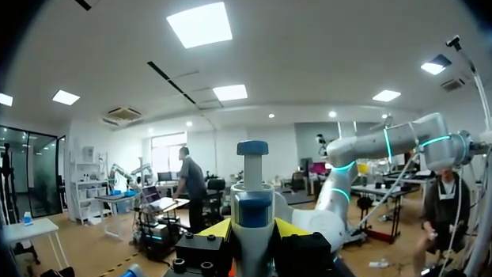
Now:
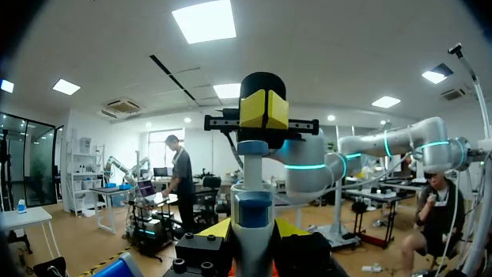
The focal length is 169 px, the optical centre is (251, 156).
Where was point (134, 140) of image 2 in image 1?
[136, 146]
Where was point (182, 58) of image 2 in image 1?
[180, 63]
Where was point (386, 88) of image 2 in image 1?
[385, 82]
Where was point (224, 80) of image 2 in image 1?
[223, 82]
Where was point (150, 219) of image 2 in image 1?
[156, 224]
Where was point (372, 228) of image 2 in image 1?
[378, 223]
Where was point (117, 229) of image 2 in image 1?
[124, 236]
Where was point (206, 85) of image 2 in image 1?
[205, 89]
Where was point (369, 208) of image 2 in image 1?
[374, 203]
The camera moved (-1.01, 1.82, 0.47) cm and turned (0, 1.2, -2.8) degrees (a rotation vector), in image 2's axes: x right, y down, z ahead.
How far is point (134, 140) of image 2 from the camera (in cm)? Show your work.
Same point in image 1: (136, 146)
Lens distortion: too large to triangulate
Depth by eye ≈ 491.9 cm
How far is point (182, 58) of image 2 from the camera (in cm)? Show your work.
Same point in image 1: (180, 63)
Lens distortion: too large to triangulate
Depth by eye ≈ 187.4 cm
